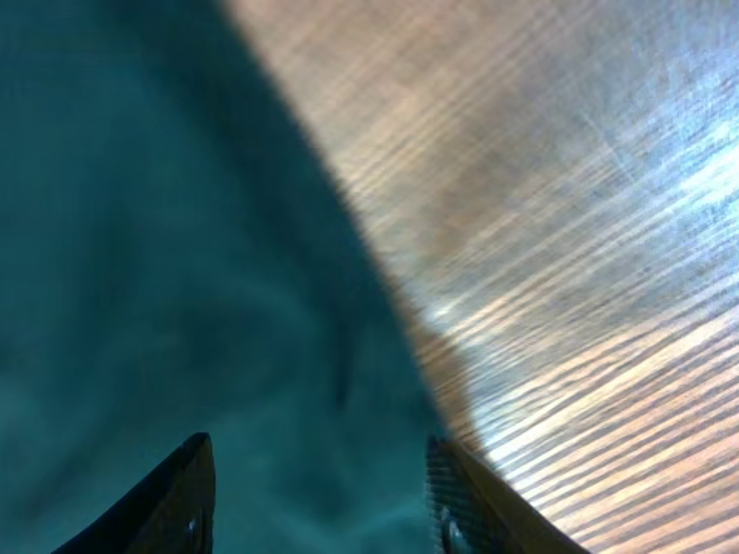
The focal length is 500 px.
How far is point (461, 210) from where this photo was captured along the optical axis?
0.116 m

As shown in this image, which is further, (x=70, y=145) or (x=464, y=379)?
(x=464, y=379)

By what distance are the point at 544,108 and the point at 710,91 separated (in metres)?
0.031

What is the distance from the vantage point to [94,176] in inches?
4.62

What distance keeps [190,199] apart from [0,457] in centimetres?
12.1

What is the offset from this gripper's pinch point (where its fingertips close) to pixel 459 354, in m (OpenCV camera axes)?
(0.031, -0.014, 0.037)

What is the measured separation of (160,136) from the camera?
0.113 m

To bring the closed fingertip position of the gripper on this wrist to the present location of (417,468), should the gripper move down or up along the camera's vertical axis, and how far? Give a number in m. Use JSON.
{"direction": "down", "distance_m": 0.021}

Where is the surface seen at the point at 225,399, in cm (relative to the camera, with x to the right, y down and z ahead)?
(-4.2, 3.5, 14.2)

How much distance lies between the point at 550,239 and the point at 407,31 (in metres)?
0.056

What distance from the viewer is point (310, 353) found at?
13.4cm

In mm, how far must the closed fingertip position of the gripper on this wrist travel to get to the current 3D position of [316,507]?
73

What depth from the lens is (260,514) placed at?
0.522 ft

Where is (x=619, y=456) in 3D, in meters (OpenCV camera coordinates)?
(0.068, 0.049, 0.142)

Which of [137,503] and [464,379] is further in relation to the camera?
[464,379]

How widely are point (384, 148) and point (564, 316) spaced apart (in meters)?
0.060

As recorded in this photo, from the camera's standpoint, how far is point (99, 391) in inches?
5.68

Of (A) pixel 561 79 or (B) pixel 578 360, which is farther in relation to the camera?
(B) pixel 578 360

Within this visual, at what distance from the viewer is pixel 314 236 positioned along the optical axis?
0.397ft

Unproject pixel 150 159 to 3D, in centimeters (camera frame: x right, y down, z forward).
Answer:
(-5.2, -2.8, 11.5)

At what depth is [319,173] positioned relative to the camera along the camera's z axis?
0.376 feet

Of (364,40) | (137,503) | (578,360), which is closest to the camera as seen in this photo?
(137,503)

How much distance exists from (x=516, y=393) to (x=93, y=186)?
121 mm

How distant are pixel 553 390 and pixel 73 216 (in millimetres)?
132

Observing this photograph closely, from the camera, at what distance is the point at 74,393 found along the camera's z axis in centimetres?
14.5

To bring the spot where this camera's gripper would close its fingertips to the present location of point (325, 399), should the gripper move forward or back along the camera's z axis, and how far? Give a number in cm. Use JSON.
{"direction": "forward", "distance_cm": 4.5}

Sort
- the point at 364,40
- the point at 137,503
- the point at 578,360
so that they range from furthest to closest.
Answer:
the point at 578,360 > the point at 364,40 > the point at 137,503
